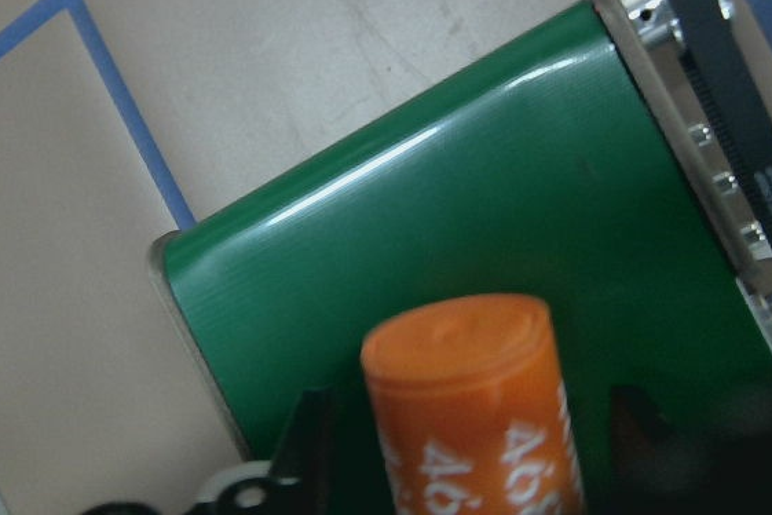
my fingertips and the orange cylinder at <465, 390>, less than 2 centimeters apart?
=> no
